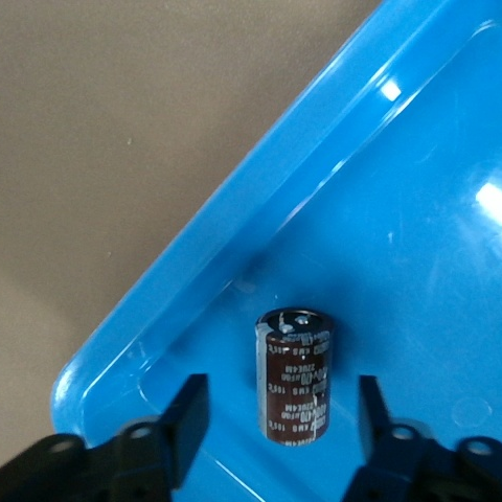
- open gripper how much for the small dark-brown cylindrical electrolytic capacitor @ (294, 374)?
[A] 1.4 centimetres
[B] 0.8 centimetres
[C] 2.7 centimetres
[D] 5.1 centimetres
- [C]
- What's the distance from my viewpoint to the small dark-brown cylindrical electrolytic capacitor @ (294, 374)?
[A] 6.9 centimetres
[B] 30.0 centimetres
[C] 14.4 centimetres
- [C]
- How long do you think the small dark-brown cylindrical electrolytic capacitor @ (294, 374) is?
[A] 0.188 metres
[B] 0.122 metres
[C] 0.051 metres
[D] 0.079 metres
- [C]
